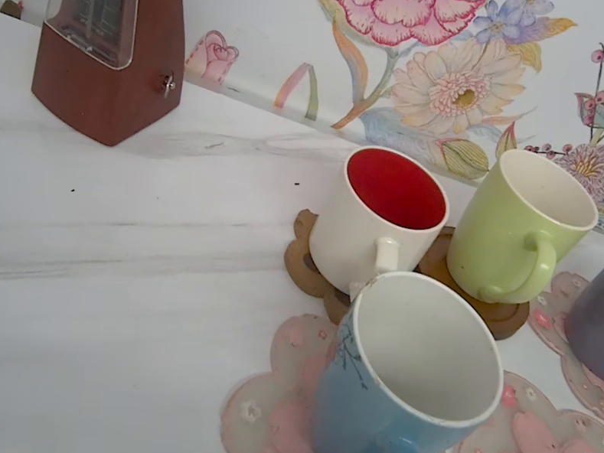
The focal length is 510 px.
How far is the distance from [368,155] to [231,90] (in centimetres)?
24.7

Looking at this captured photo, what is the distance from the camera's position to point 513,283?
405 millimetres

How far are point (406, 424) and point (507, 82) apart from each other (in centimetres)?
43.2

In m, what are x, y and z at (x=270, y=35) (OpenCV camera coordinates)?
(-0.034, -0.192, 0.542)

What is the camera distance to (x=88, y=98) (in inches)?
16.14

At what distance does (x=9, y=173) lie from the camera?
1.233 ft

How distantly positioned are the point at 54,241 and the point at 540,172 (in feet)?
1.24

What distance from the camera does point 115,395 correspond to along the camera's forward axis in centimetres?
30.0

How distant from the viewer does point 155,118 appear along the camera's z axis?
0.46m

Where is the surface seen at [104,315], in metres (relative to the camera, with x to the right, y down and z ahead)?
(-0.126, 0.052, 0.330)

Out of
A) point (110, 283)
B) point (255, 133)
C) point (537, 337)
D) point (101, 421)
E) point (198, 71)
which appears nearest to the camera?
point (101, 421)

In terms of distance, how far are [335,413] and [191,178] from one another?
0.24m

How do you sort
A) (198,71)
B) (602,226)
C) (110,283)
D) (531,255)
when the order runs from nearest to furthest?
(110,283) < (531,255) < (198,71) < (602,226)

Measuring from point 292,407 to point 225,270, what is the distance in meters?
0.11

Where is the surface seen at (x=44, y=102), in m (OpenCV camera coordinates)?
(-0.219, -0.099, 0.430)

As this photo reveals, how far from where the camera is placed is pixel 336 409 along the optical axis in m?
0.27

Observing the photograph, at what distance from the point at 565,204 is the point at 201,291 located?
0.977 feet

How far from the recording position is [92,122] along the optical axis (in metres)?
0.42

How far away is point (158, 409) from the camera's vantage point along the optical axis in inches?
11.97

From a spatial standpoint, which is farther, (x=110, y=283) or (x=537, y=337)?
(x=537, y=337)

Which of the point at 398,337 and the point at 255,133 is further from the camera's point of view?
the point at 255,133

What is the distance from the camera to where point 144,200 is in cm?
40.4

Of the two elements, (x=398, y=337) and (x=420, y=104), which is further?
(x=420, y=104)
